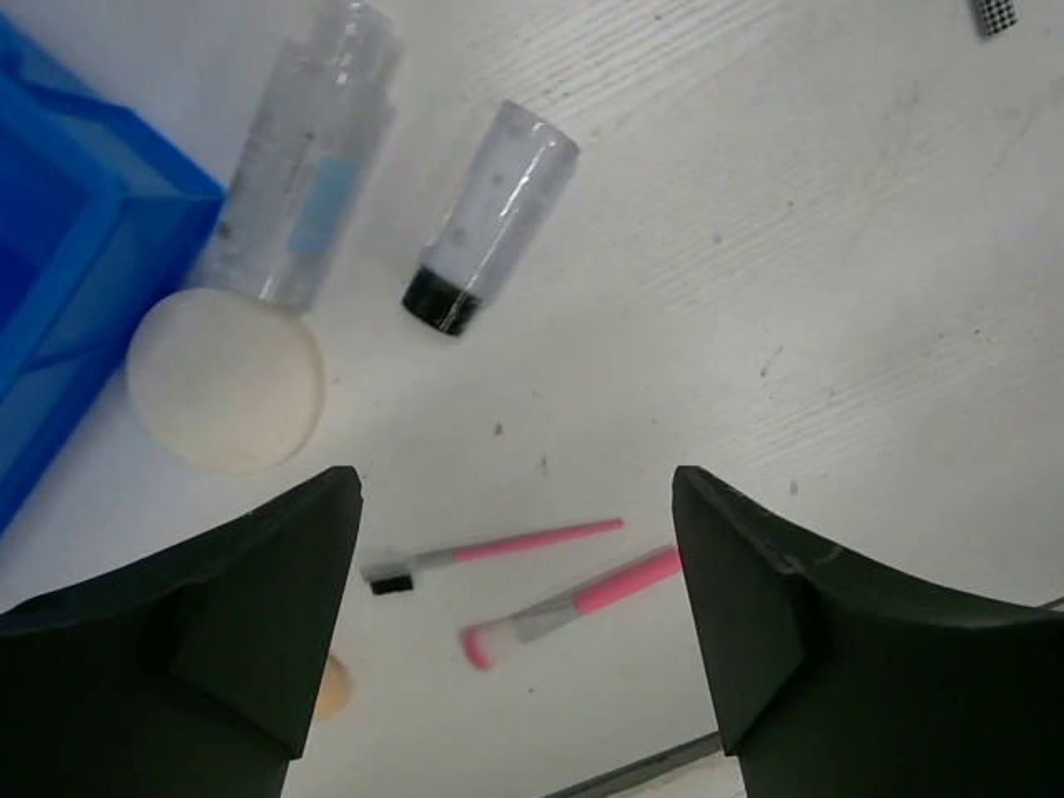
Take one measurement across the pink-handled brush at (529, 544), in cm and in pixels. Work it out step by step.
Physical size ≈ 13.1 cm
Endpoints: (370, 583), (622, 522)
Size in pixels = √((622 - 370)² + (583 - 522)²) = 259 px
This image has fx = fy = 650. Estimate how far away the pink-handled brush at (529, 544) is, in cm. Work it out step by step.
Distance from the camera = focal length · physical size / size in pixels = 650 · 13.1 / 259 = 32.9 cm
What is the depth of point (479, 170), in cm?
26.1
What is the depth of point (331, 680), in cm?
34.3
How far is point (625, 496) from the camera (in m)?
0.313
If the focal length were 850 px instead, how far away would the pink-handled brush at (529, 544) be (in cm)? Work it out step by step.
Distance from the camera = focal length · physical size / size in pixels = 850 · 13.1 / 259 = 43.0 cm
